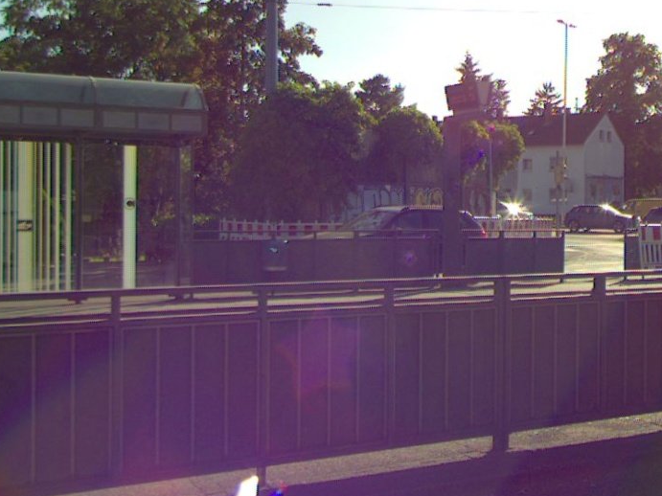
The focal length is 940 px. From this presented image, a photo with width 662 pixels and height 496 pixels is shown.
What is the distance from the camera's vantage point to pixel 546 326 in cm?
545

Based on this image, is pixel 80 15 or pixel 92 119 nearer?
pixel 92 119

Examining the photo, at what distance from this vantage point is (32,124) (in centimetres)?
1335

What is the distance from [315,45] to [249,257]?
18254 mm

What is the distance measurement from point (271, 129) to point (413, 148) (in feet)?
17.2

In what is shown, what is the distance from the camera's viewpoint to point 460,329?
5.23 m

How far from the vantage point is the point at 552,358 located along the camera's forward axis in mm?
5526

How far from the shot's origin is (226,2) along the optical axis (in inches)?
1132

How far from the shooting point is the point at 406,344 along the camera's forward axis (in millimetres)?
5005

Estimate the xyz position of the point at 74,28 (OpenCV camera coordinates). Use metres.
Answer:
(-14.00, -11.71, 53.51)

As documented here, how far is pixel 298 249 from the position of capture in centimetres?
1503

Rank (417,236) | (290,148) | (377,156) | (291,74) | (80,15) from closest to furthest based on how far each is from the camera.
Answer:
(417,236), (290,148), (377,156), (291,74), (80,15)

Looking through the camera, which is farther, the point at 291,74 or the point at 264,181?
the point at 291,74

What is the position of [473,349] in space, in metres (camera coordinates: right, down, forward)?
(0.80, 0.54, 5.22)

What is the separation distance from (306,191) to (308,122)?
1.83 m

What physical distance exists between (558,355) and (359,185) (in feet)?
70.0

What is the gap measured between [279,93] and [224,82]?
5698 mm

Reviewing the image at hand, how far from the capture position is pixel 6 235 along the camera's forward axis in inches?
521

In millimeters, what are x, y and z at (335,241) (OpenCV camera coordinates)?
(100, -108, 15339)

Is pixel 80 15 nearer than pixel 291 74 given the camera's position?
No

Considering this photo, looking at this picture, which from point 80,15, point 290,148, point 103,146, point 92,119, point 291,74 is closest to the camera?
point 92,119

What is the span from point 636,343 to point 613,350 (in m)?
0.21

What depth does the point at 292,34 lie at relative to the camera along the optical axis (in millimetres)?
30333
